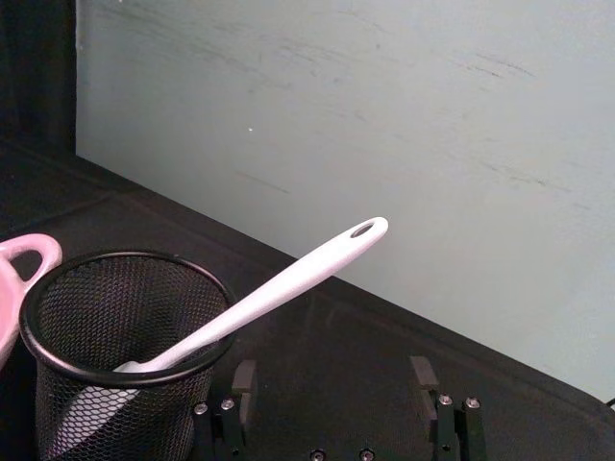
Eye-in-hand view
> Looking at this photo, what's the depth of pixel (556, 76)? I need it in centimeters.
Around 55.6cm
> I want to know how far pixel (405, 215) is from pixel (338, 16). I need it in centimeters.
Around 35.8cm
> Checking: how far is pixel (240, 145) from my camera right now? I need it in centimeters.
Around 75.1cm
